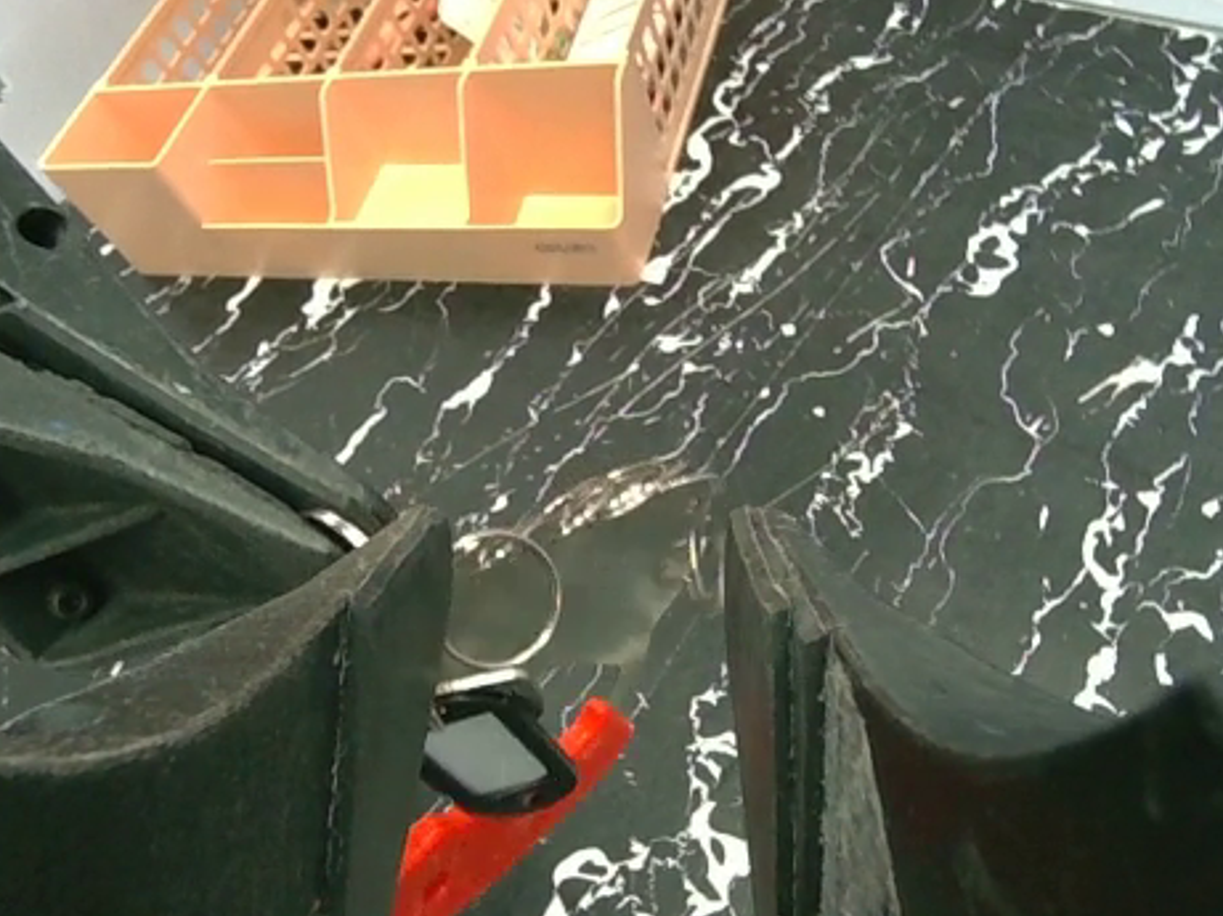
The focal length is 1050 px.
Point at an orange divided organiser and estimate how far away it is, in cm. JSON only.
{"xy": [295, 120], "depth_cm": 55.4}
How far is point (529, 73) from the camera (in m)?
0.496
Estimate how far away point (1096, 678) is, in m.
0.362
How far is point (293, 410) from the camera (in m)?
0.531
